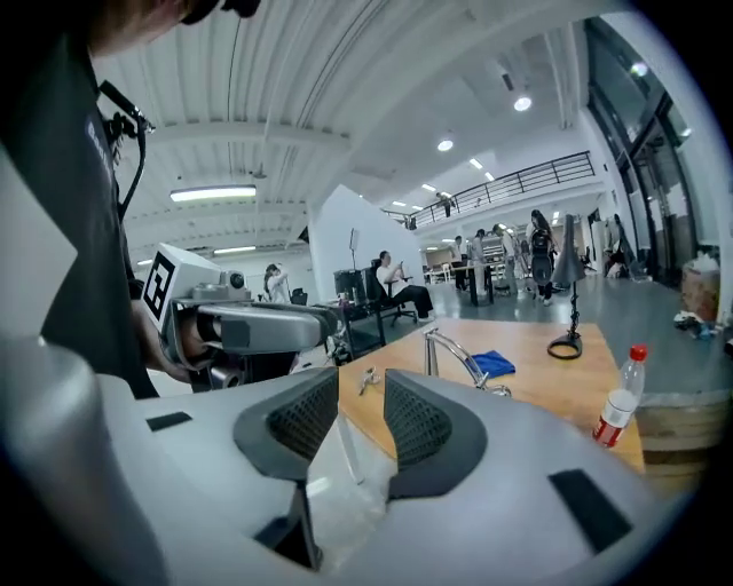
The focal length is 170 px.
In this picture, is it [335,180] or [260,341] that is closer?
[260,341]

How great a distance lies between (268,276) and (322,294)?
1.053 m

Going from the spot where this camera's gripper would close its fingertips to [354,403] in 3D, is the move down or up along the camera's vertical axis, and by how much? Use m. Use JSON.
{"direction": "down", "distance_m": 0.324}

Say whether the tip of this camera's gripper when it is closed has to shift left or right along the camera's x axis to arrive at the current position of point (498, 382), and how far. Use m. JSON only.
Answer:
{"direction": "right", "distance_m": 0.442}

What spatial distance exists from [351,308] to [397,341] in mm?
965

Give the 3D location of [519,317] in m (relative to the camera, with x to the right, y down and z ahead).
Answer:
(2.235, 0.416, 1.972)

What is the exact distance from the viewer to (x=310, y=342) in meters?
0.114

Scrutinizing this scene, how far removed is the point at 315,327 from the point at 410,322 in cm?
298.1

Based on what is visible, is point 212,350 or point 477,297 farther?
point 477,297

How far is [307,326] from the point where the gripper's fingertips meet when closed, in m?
0.041

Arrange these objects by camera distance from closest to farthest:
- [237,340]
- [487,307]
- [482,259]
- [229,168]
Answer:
[237,340] < [229,168] < [487,307] < [482,259]

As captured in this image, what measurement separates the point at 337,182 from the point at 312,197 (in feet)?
2.342

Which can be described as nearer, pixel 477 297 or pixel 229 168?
pixel 229 168

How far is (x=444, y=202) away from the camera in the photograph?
5.055m

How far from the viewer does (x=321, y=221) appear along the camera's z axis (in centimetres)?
312.3

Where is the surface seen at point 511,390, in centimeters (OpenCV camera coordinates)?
(44.2, 30.6, 37.8)

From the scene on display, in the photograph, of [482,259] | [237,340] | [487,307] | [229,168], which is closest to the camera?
[237,340]

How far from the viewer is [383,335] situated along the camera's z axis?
6.976 feet

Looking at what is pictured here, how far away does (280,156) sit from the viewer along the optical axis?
1.727m

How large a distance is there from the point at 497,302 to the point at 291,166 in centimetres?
407.4

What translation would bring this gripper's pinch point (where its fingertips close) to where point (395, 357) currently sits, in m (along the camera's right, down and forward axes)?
(0.161, 0.277, 0.680)

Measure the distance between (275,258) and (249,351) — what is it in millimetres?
4937

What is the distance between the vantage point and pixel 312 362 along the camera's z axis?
254.4 cm

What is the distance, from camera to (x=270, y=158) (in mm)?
1710

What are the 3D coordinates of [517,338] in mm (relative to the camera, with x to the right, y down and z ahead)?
(731, 236, 648)

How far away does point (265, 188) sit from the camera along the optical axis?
2.280 m

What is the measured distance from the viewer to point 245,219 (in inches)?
122.77
